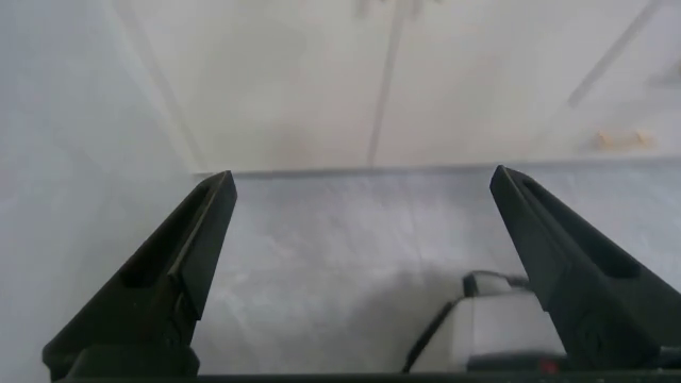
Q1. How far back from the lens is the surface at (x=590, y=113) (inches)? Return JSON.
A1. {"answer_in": 28.6}

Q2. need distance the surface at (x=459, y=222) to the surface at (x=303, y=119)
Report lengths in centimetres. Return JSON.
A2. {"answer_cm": 50.3}

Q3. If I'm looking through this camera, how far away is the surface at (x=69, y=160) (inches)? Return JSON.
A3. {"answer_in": 17.7}

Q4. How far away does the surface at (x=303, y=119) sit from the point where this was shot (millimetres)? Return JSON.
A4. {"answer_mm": 665}

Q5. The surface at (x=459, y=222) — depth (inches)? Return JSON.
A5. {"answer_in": 35.6}

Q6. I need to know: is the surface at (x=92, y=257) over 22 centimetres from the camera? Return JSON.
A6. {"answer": true}

